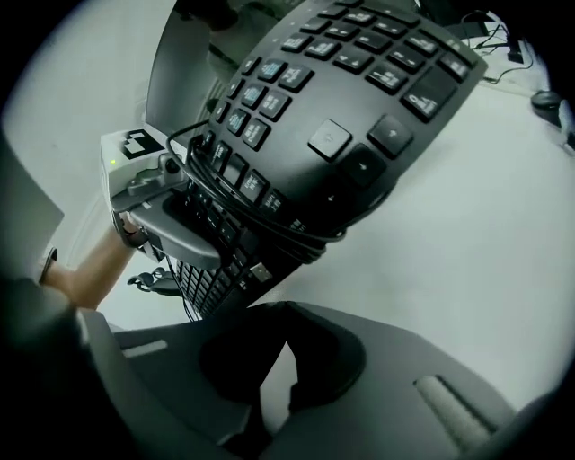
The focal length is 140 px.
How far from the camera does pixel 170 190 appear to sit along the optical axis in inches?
4.60

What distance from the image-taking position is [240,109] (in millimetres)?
62

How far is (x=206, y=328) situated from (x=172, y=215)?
0.102m

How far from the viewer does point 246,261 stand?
10.0 cm

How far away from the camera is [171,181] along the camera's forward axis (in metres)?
0.119

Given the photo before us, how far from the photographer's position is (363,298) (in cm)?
9.2

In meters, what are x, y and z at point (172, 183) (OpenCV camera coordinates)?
(-0.129, -0.054, 0.120)

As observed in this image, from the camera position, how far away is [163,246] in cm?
9.3

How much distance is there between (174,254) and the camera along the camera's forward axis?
96 millimetres

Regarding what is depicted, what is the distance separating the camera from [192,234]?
0.098 m

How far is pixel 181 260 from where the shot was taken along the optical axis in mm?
99

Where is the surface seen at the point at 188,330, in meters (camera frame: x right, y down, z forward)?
(-0.047, 0.047, 0.047)

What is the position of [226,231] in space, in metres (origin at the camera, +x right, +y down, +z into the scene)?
(-0.047, -0.001, 0.099)
